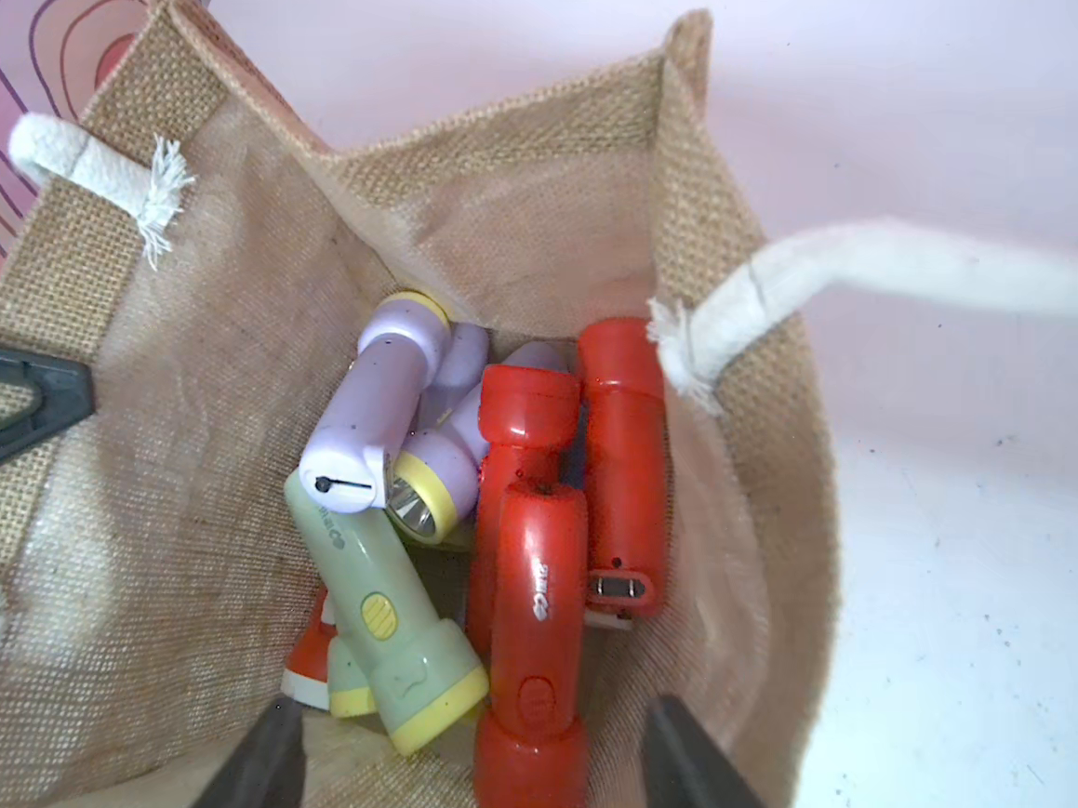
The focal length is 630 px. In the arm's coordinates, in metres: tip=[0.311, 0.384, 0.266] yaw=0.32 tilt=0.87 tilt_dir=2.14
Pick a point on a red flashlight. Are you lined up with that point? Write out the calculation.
Red flashlight: pixel (533, 732)
Where the gripper would land if it went straight down: (606, 674)
Error right in the image: about -0.025 m
Error up in the image: about -0.018 m
Image right, in the arm's axes = (cos(yaw), sin(yaw)) = (cos(0.32), sin(0.32)) = (0.949, 0.315)
Image up, in the arm's axes = (-sin(yaw), cos(yaw)) = (-0.315, 0.949)
Move = error right * image right + error up * image up = -0.025 * (0.949, 0.315) + (-0.018) * (-0.315, 0.949) = (-0.018, -0.025) m
Goal = tip + move = (0.311, 0.384) + (-0.018, -0.025) = (0.293, 0.359) m
Length of the move = sqrt((-0.018)^2 + (-0.025)^2) = 0.031 m
Lined up (within 0.02 m)? 0.031 >= 0.02, so no
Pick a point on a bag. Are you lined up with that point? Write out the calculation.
Bag: pixel (558, 205)
Where the gripper would land if it went straight down: (606, 674)
Error right in the image: about 0.006 m (measured parallel to the ground, though from here the point appears left of the landing spot)
Error up in the image: about 0.133 m
Image right, in the arm's axes = (cos(yaw), sin(yaw)) = (cos(0.32), sin(0.32)) = (0.949, 0.315)
Image up, in the arm's axes = (-sin(yaw), cos(yaw)) = (-0.315, 0.949)
Move = error right * image right + error up * image up = 0.006 * (0.949, 0.315) + 0.133 * (-0.315, 0.949) = (-0.036, 0.128) m
Goal = tip + move = (0.311, 0.384) + (-0.036, 0.128) = (0.275, 0.512) m
Length of the move = sqrt((-0.036)^2 + 0.128^2) = 0.133 m
Lined up (within 0.02 m)? 0.133 >= 0.02, so no
